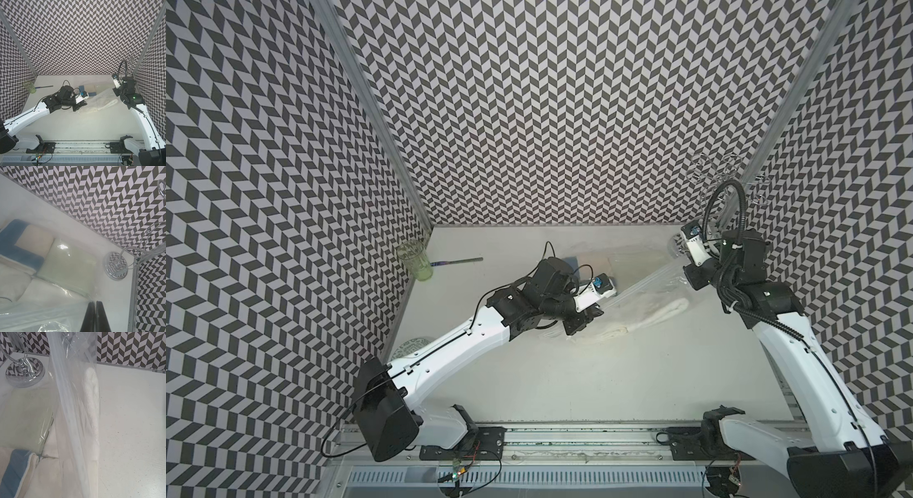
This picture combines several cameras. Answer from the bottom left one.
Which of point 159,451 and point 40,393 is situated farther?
point 40,393

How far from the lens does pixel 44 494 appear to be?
28.2 cm

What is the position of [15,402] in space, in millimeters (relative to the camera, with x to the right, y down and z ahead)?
(-230, -37, 451)

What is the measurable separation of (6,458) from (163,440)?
1.382ft

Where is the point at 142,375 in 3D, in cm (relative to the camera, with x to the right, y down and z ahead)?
(20.8, -12.6, 49.1)

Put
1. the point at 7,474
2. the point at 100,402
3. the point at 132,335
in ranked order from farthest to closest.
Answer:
1. the point at 132,335
2. the point at 100,402
3. the point at 7,474

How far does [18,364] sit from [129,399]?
43.3 cm

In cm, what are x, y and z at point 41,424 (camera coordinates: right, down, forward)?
(-12.3, 3.0, 39.2)

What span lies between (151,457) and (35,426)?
329 mm

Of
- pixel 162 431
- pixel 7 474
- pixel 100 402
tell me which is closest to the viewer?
pixel 7 474

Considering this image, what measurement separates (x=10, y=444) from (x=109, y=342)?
49.3 centimetres

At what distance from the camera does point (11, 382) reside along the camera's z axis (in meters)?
0.504

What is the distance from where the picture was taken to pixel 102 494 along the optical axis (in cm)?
28.7

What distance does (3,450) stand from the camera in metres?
0.346

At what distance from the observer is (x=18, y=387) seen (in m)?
0.490

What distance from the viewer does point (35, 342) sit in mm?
631

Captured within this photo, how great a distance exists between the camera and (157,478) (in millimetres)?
301

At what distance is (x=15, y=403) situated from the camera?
17.70 inches

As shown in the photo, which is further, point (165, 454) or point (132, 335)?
point (132, 335)

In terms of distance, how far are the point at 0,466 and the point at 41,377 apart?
1.074ft

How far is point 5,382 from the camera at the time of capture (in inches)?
20.15

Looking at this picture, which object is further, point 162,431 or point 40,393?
point 40,393

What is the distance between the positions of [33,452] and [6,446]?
0.091m
